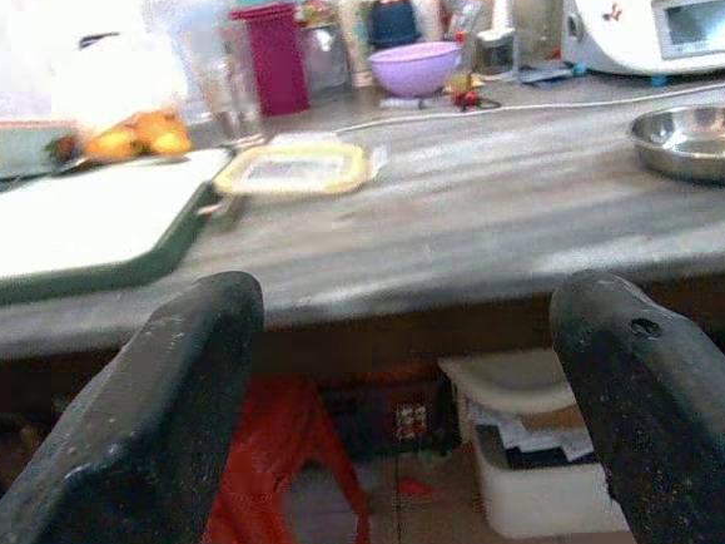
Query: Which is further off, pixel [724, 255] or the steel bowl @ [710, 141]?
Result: The steel bowl @ [710, 141].
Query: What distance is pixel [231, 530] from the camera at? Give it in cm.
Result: Roughly 59.6 cm.
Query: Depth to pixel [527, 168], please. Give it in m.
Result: Roughly 0.445 m.
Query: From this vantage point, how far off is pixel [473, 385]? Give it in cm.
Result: Roughly 80.6 cm.
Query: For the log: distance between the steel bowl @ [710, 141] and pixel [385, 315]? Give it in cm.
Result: Roughly 30.8 cm.
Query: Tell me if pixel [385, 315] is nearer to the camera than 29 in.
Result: Yes.
